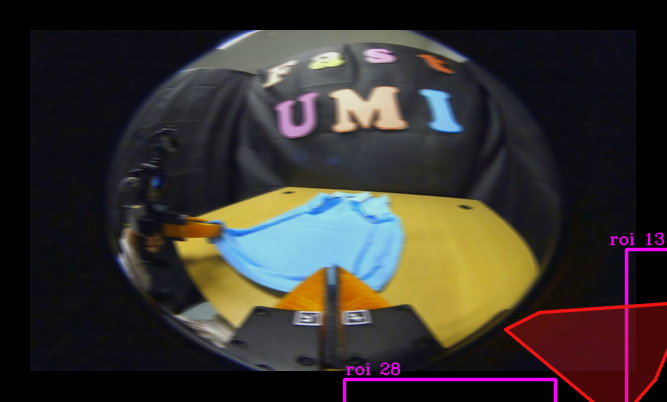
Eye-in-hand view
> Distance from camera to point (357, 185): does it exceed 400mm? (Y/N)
Y
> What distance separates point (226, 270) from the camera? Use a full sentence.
Relative to the camera, point (226, 270) sits at a depth of 208mm.
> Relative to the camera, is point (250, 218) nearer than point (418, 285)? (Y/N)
N
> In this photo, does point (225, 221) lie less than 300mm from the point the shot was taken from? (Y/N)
N
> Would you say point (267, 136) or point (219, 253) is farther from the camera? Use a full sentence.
As for point (267, 136) and point (219, 253), the farther away is point (267, 136).
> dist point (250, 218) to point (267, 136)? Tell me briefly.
Straight-line distance, point (250, 218) to point (267, 136): 679mm.
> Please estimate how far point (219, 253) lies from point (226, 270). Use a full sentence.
In the real scene, point (219, 253) and point (226, 270) are separated by 71mm, point to point.
